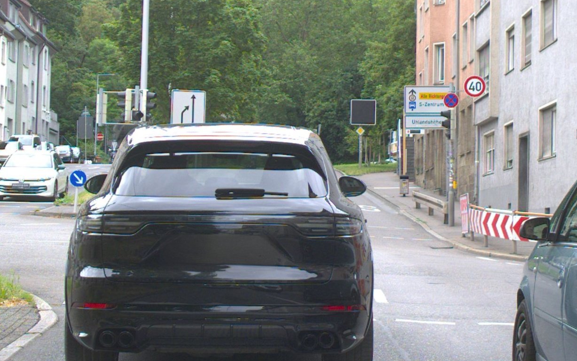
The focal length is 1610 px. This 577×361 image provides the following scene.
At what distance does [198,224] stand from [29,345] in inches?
126

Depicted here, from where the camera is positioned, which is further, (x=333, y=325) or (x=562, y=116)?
(x=562, y=116)

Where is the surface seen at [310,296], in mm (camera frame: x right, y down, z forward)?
(128, 676, 9465)

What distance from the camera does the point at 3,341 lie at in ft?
40.0

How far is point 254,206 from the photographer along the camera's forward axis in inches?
372

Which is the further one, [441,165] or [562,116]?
[441,165]

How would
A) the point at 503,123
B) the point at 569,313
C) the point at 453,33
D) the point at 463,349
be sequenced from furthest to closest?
the point at 453,33, the point at 503,123, the point at 463,349, the point at 569,313

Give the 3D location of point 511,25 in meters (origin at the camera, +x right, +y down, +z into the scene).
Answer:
(6.55, -4.51, 47.19)

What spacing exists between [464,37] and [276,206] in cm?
5171

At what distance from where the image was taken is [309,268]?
9373mm

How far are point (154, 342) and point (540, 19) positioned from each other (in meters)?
34.9

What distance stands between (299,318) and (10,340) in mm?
3622

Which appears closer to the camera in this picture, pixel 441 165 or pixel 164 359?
pixel 164 359

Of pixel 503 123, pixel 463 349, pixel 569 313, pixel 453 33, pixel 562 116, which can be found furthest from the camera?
pixel 453 33

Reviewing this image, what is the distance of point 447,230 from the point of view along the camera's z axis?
42318mm

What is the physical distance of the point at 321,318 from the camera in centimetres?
945

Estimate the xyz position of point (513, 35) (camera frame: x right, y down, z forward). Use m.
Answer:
(6.59, -4.22, 47.16)

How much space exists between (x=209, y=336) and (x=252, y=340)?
0.82 ft

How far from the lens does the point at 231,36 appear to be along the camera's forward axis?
192ft

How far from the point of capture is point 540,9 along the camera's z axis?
138ft

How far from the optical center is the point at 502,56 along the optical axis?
4713 cm

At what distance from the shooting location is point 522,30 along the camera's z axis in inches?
1799

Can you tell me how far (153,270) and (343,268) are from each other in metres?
1.11
